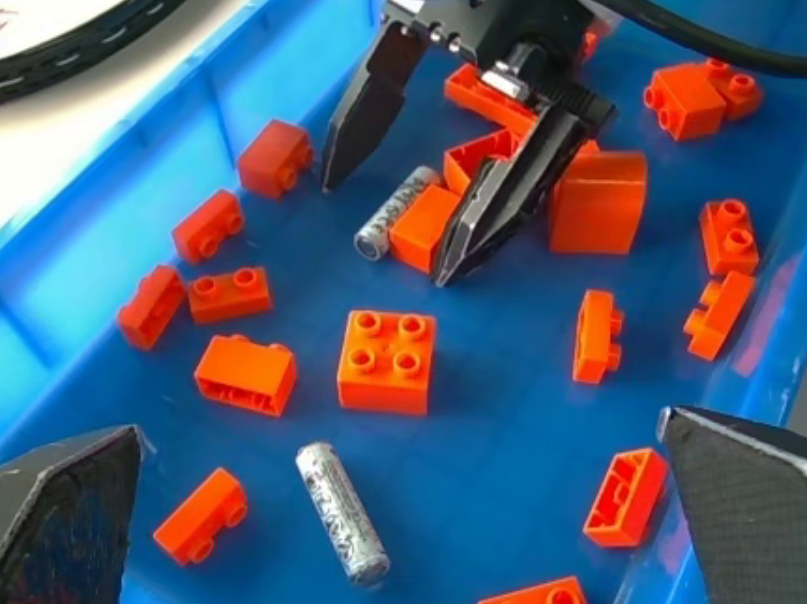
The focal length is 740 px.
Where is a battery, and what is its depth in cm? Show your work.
Position in the image: (396, 214)
Edges: (361, 254), (433, 170)
Size in pixels = √((433 − 361)² + (254 − 170)²) = 111 px
Real size ≈ 4.5 cm
Depth = focal length × real size ÷ size in pixels = 740 × 4.5 ÷ 111 = 30.0 cm
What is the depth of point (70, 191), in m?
0.246
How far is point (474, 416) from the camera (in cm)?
24.8
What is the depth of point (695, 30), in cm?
19.9
